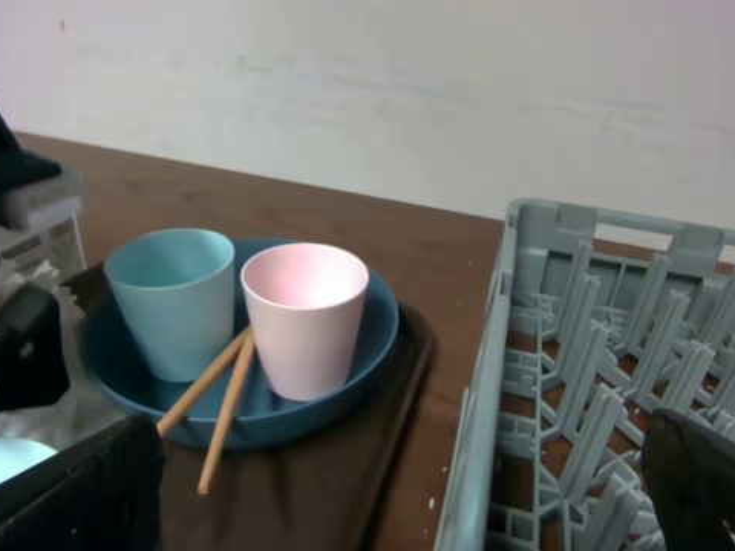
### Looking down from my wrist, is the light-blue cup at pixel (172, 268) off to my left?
Yes.

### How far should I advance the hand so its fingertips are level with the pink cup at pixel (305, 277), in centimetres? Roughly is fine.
About 22 cm.

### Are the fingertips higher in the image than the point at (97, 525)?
Yes.

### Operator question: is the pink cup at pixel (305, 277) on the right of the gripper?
No.

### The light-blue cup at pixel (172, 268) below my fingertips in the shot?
No.

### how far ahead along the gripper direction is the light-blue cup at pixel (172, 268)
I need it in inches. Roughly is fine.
About 9 in.

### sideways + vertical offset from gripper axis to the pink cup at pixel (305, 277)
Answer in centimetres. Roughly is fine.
6 cm to the left, 7 cm down.

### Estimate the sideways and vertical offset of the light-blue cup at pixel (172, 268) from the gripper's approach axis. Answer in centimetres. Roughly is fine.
15 cm to the left, 6 cm down.

